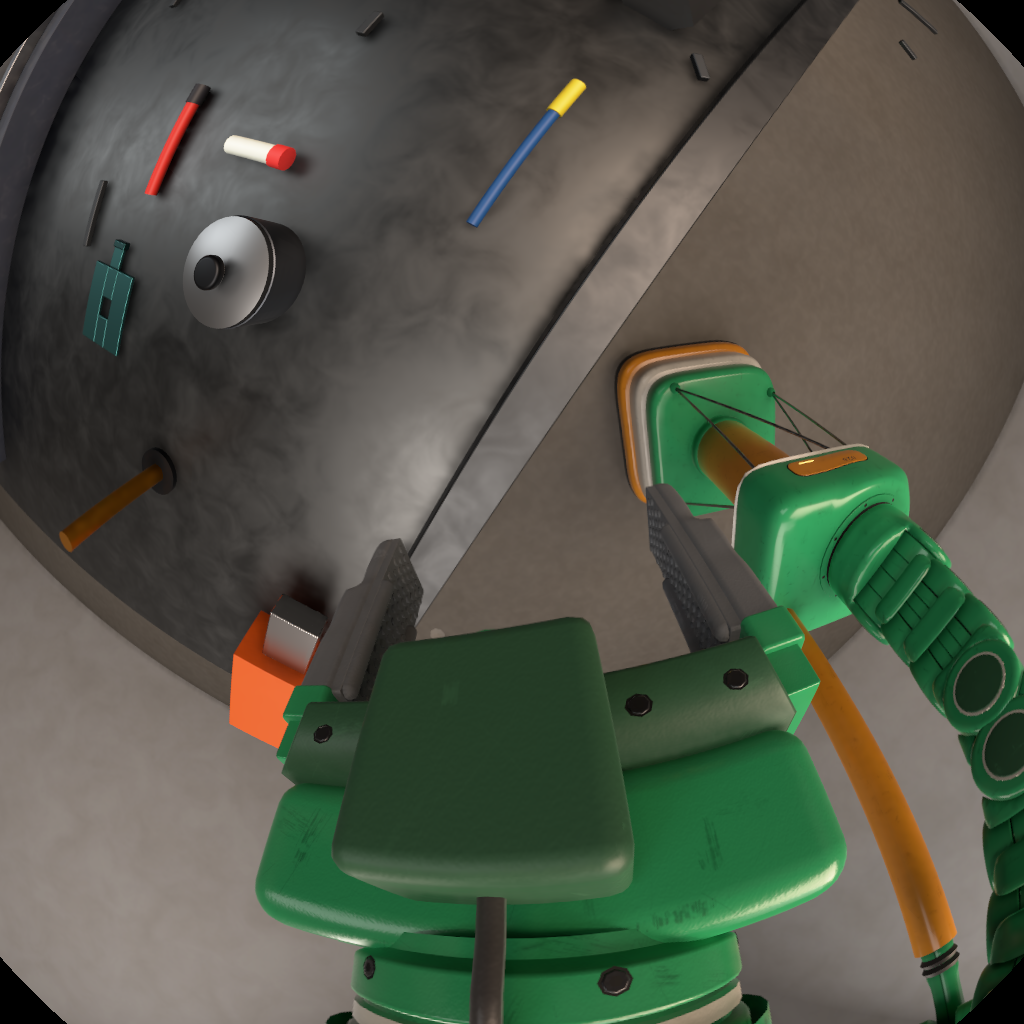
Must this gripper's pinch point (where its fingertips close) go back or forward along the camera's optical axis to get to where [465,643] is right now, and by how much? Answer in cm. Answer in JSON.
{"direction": "back", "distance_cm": 10.4}

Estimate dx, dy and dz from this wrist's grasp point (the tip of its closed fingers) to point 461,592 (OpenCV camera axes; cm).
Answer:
(-20.8, 31.0, 144.9)

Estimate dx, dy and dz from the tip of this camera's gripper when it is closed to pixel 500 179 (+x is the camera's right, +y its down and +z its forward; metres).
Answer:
(-0.016, -0.303, 0.117)

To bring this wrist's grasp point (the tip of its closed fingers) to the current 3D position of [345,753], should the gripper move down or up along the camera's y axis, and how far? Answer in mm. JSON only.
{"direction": "down", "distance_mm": 33}

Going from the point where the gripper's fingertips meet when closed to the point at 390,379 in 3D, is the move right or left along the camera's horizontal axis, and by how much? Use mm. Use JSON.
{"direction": "left", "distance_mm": 126}

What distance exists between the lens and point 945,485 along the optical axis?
134.8cm

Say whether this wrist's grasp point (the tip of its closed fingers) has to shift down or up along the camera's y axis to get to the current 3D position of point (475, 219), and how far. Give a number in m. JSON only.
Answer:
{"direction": "up", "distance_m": 0.269}

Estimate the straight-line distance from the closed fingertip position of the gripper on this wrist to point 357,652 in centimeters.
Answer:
7.8

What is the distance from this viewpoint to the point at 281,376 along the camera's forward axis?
37.0 cm

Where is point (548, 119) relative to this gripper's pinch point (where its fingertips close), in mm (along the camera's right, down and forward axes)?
(26, -360, 85)

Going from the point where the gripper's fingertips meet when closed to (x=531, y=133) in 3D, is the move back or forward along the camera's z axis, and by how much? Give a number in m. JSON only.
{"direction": "forward", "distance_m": 0.094}

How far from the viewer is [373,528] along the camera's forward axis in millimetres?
460

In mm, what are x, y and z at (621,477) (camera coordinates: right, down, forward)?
(375, -118, 1365)

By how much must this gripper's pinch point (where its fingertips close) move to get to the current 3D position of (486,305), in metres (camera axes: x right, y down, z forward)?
(-0.029, -0.203, 0.187)

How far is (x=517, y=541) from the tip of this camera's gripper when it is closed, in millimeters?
1335

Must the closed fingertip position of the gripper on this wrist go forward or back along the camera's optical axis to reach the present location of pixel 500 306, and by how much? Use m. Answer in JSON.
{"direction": "forward", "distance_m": 0.187}

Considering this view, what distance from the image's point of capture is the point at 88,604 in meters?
1.81

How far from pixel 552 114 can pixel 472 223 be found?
0.14 metres
